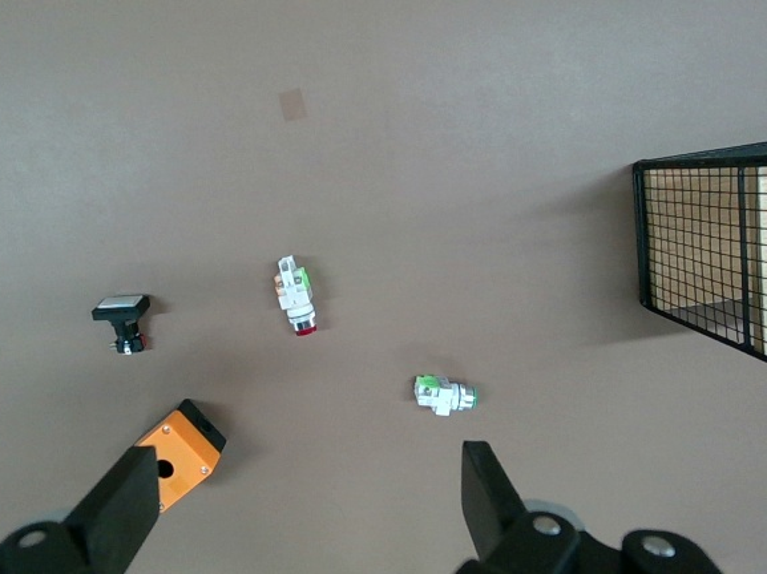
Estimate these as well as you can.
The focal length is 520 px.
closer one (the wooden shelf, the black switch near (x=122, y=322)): The wooden shelf.
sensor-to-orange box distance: 51.9 cm.
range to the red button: 52.9 cm.
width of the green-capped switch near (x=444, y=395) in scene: 3.6 cm.
